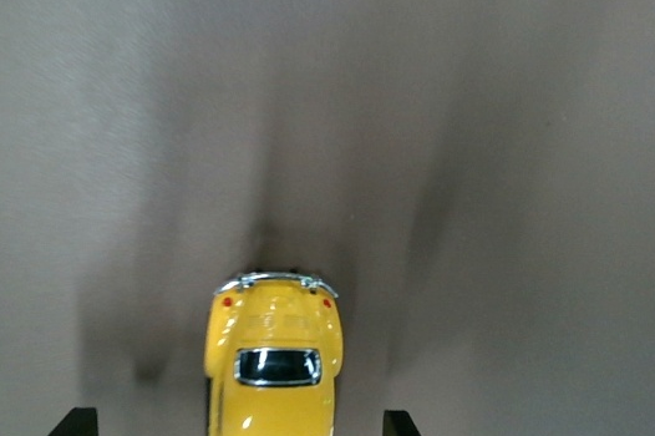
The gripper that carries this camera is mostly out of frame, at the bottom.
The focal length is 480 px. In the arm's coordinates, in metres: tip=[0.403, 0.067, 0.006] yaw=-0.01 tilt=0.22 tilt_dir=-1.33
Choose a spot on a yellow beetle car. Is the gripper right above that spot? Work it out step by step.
Yellow beetle car: at (270, 417)
Going straight down, the gripper lands at: (242, 419)
Offset right in the image ≈ 0.009 m
Offset up in the image ≈ 0.023 m
Image right, in the arm's axes = (cos(yaw), sin(yaw)) = (cos(-0.01), sin(-0.01)) = (1.000, -0.010)
Image up, in the arm's axes = (-sin(yaw), cos(yaw)) = (0.010, 1.000)
Move = offset right × image right + offset up × image up = 0.009 × (1.000, -0.010) + 0.023 × (0.010, 1.000) = (0.009, 0.023) m
Target = tip + move = (0.403, 0.067) + (0.009, 0.023) = (0.412, 0.090) m
Distance to move = √(0.009² + 0.023²) = 0.025 m
Lined up (within 0.02 m)? 0.025 ≥ 0.02, so no
